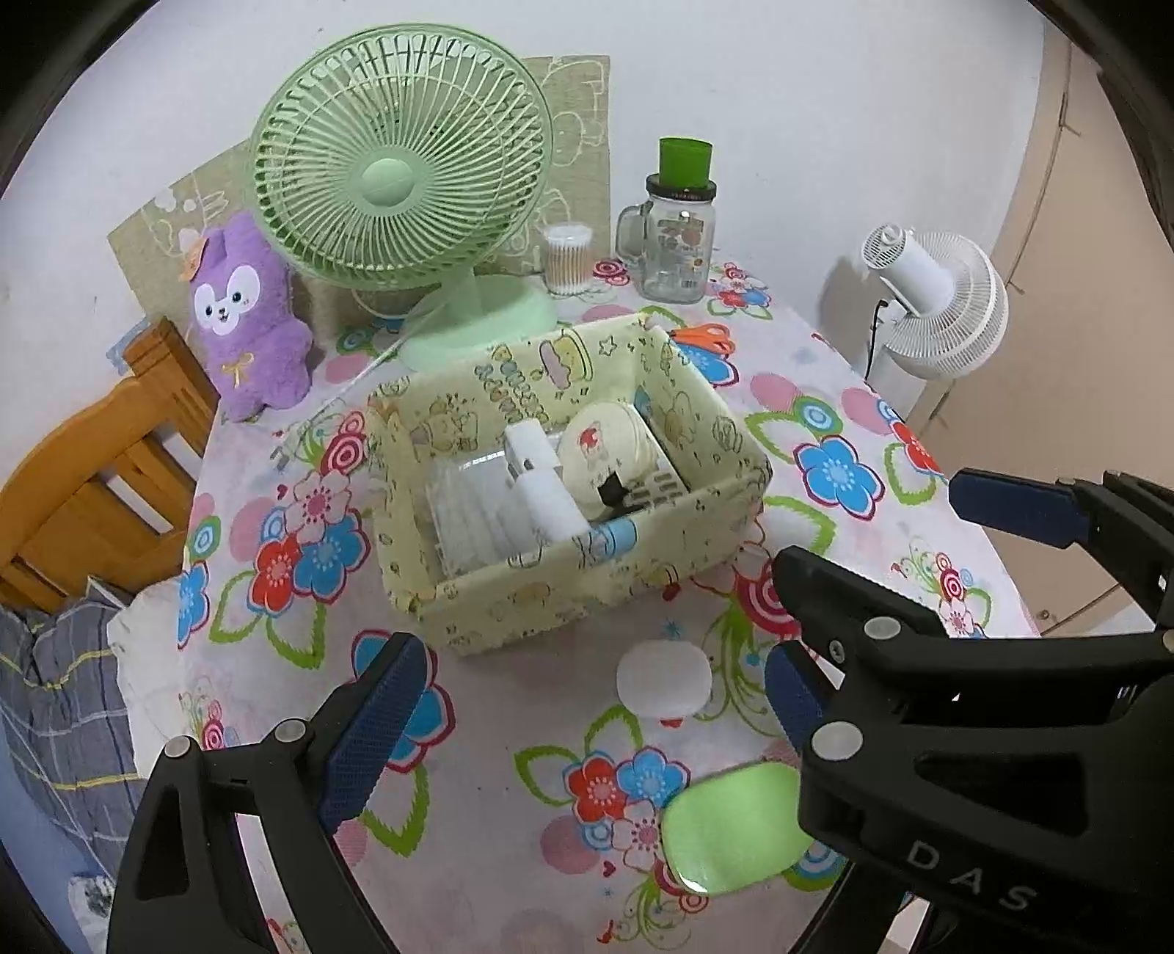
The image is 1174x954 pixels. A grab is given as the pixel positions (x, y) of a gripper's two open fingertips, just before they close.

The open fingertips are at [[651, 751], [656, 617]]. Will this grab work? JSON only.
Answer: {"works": false, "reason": "blocked"}

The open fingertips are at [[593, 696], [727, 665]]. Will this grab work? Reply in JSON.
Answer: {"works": true}

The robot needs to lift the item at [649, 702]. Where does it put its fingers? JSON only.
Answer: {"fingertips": [[613, 715], [710, 652]]}

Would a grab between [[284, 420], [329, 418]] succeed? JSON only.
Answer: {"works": false, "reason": "slips"}

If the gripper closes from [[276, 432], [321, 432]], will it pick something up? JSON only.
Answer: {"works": true}

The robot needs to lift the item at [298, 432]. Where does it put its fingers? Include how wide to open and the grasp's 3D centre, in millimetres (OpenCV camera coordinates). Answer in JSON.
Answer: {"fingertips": [[267, 452], [309, 452]], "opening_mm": 59, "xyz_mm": [-291, -58, 357]}

